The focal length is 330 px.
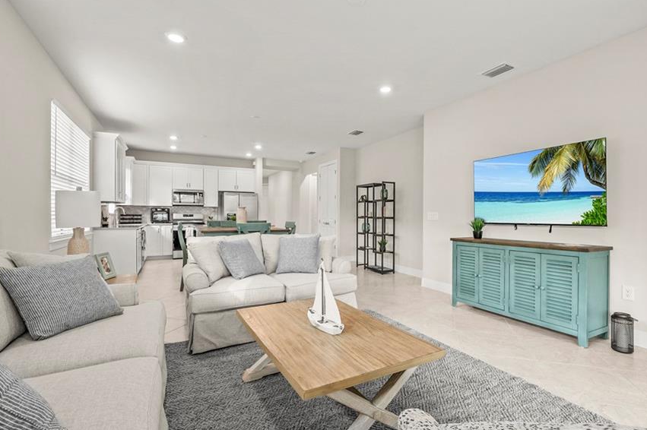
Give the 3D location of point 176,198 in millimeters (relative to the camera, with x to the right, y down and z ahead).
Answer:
(-3497, -387, 8065)

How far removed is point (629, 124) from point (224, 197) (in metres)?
7.73

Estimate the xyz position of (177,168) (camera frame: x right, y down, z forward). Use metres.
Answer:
(-3.48, -1.12, 8.07)

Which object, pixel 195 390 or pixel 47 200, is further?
pixel 47 200

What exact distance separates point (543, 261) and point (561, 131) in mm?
1311

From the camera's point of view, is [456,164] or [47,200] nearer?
[47,200]

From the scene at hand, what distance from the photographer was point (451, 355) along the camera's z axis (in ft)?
7.97

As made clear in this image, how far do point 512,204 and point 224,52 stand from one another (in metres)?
3.32

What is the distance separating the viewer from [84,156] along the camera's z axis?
14.8ft

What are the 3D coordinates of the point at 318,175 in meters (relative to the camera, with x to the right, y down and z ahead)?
(-0.11, -1.00, 8.28)

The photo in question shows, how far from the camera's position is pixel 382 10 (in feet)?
7.85

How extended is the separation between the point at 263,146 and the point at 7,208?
513 centimetres

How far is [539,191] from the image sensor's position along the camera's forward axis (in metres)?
3.21

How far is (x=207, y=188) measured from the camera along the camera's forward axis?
8365 mm

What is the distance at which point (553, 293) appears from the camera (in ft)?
9.04

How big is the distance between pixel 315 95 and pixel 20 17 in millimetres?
2692

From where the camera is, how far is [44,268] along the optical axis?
177cm

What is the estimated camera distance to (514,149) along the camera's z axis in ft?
11.6

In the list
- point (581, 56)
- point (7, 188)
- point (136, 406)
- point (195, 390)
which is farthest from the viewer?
point (581, 56)

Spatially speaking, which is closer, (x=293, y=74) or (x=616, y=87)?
(x=616, y=87)

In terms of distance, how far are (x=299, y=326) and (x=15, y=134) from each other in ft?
8.41

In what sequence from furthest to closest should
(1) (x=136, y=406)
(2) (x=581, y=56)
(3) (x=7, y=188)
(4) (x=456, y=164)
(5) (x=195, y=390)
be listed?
(4) (x=456, y=164) > (2) (x=581, y=56) > (3) (x=7, y=188) > (5) (x=195, y=390) > (1) (x=136, y=406)

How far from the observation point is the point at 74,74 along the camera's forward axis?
12.0 feet
